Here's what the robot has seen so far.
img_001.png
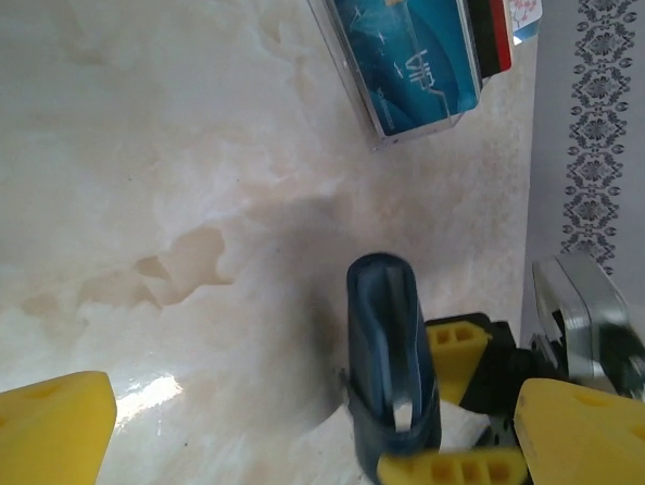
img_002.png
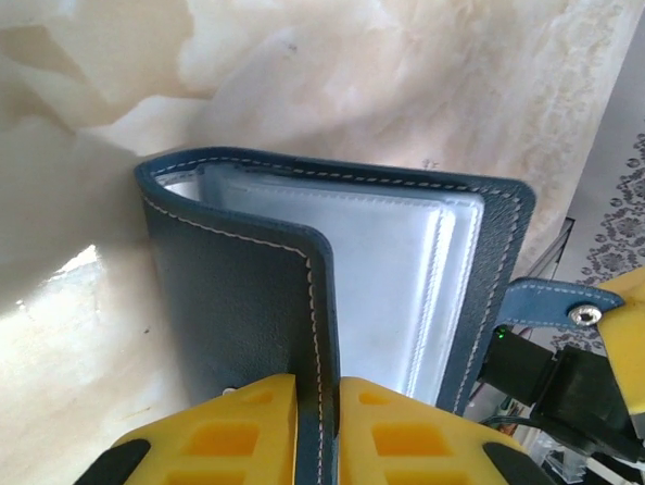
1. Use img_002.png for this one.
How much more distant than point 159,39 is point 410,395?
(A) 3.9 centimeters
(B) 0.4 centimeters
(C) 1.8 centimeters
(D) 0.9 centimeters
A
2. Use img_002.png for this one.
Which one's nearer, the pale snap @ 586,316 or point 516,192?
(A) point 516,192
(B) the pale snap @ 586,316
A
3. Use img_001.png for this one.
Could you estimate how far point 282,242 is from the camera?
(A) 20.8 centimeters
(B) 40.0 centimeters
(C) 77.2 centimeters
A
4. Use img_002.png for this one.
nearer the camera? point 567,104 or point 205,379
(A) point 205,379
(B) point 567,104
A
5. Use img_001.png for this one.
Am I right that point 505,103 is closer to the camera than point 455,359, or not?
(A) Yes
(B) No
B
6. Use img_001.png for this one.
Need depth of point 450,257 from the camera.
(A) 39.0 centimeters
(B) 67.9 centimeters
A
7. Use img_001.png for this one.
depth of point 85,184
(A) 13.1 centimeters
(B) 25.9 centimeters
A
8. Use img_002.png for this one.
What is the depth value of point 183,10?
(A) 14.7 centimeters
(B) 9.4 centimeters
B
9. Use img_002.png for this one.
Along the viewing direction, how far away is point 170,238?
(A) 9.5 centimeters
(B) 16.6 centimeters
A
